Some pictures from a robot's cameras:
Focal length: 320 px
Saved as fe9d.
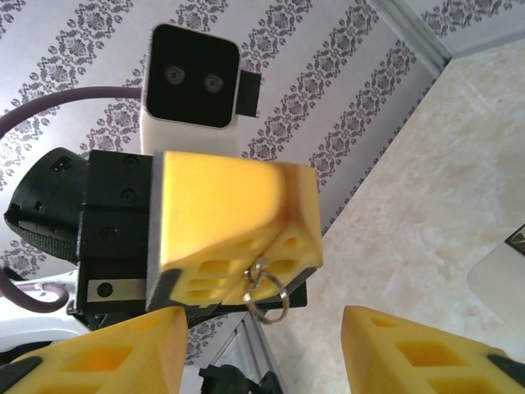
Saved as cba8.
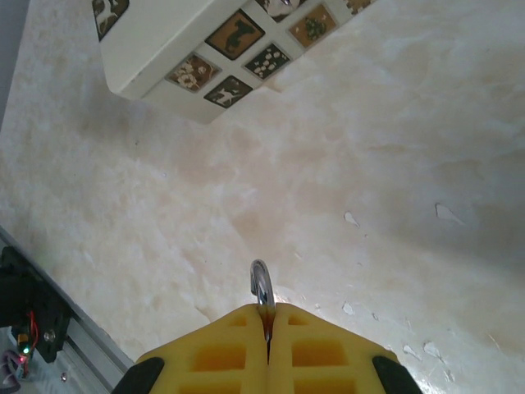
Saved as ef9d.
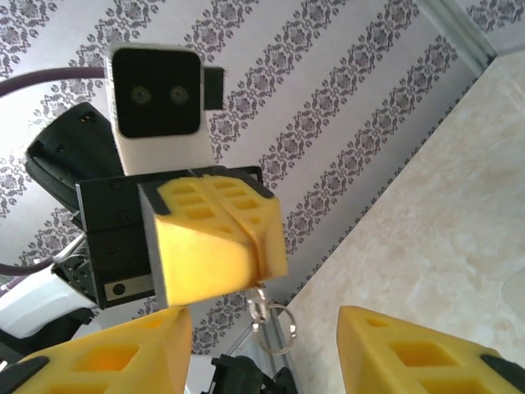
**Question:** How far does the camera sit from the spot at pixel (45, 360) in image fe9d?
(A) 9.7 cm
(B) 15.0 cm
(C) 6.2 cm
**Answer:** C

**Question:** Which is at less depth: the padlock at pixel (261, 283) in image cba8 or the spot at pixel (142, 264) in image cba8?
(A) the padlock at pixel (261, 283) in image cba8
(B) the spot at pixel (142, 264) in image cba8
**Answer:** A

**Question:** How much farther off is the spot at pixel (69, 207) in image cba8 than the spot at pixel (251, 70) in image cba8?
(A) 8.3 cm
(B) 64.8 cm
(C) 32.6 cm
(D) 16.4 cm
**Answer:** D

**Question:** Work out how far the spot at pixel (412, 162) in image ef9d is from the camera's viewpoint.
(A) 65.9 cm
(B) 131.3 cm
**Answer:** A

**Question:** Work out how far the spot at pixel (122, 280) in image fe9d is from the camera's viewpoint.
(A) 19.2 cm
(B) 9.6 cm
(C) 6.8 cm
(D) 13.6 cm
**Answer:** D

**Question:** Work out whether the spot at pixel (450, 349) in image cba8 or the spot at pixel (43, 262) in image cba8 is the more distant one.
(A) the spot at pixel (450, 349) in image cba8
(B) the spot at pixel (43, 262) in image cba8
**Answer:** B

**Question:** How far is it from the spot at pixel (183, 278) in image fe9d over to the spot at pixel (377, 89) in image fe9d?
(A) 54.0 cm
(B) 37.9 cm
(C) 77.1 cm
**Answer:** C

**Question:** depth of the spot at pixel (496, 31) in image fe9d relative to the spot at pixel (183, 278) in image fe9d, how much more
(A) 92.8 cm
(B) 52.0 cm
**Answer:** B

